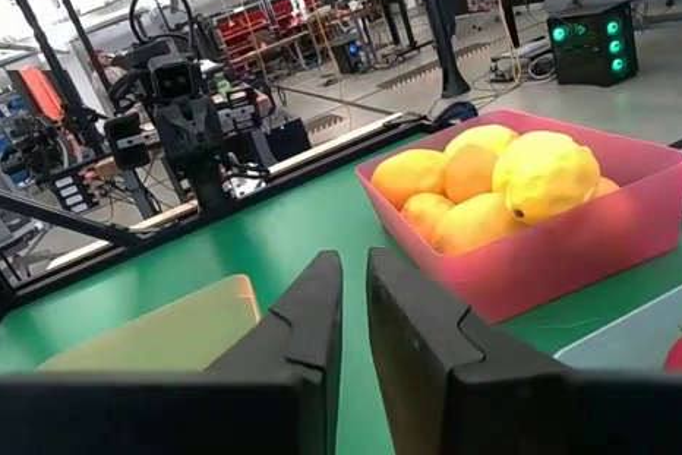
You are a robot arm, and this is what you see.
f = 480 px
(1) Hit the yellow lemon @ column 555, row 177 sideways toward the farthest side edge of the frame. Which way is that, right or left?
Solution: left
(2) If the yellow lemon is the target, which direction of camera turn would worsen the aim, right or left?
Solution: left
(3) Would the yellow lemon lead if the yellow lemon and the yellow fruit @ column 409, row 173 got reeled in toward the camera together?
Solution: yes
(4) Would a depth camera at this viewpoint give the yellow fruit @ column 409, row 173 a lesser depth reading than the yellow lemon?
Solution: no
